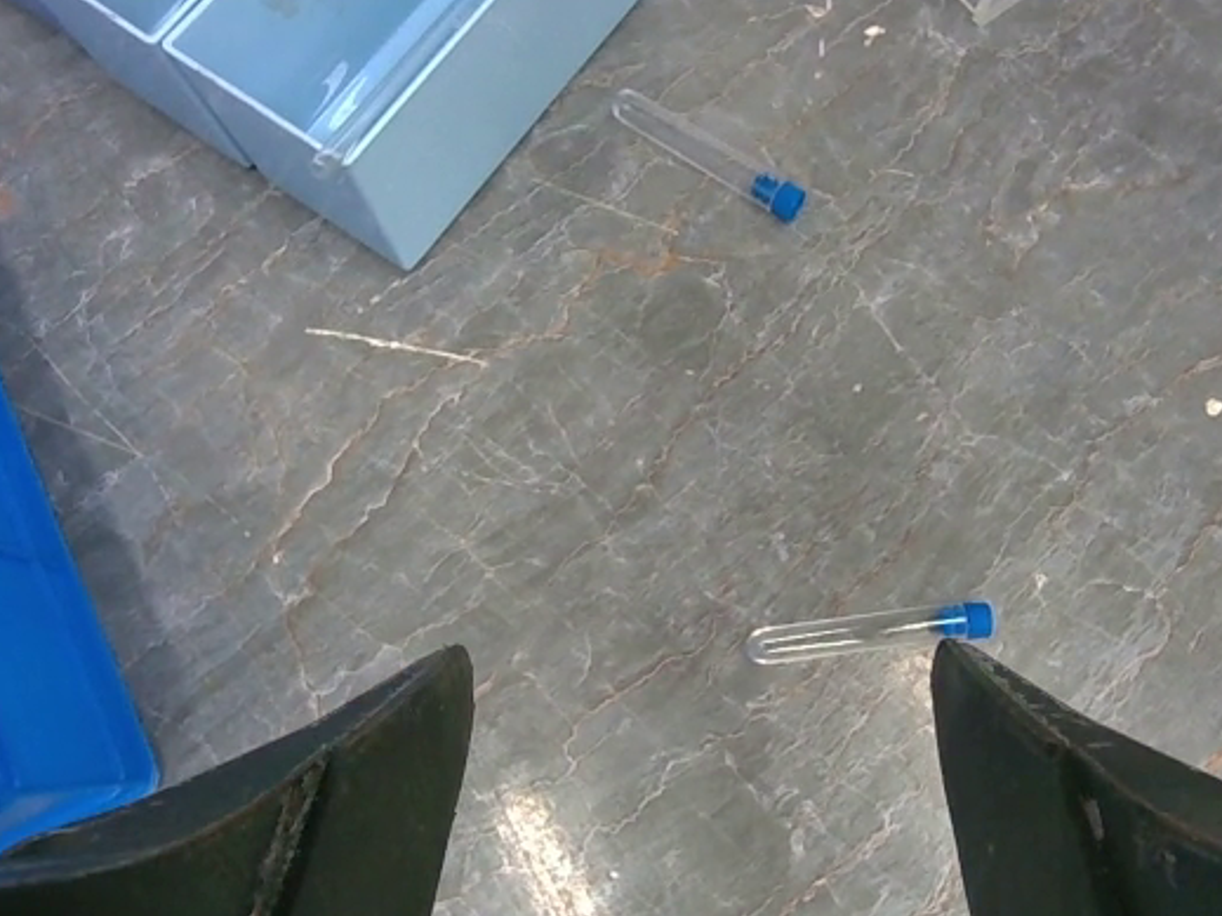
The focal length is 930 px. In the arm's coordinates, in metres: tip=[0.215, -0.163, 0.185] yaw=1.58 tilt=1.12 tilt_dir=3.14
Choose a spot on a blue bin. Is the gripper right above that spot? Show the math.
Blue bin: pixel (48, 749)
Where the gripper would land: (698, 726)
Error right in the picture ≈ -0.187 m
Error up in the picture ≈ -0.009 m
Picture right, in the arm's axes = (cos(yaw), sin(yaw)) = (cos(1.58), sin(1.58)) = (-0.009, 1.000)
Picture up, in the arm's axes = (-sin(yaw), cos(yaw)) = (-1.000, -0.009)
Move = error right × picture right + error up × picture up = -0.187 × (-0.009, 1.000) + (-0.009) × (-1.000, -0.009) = (0.011, -0.187) m
Target = tip + move = (0.215, -0.163) + (0.011, -0.187) = (0.226, -0.350) m
Length of the move = √(0.011² + (-0.187)²) = 0.187 m
Lined up (within 0.02 m)? 0.187 ≥ 0.02, so no
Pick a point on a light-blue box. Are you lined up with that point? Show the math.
Light-blue box: pixel (387, 123)
Where the gripper would land: (698, 726)
Error right in the picture ≈ -0.096 m
Error up in the picture ≈ 0.180 m
Picture right, in the arm's axes = (cos(yaw), sin(yaw)) = (cos(1.58), sin(1.58)) = (-0.009, 1.000)
Picture up, in the arm's axes = (-sin(yaw), cos(yaw)) = (-1.000, -0.009)
Move = error right × picture right + error up × picture up = -0.096 × (-0.009, 1.000) + 0.180 × (-1.000, -0.009) = (-0.179, -0.098) m
Target = tip + move = (0.215, -0.163) + (-0.179, -0.098) = (0.036, -0.261) m
Length of the move = √((-0.179)² + (-0.098)²) = 0.204 m
Lined up (within 0.02 m)? 0.204 ≥ 0.02, so no
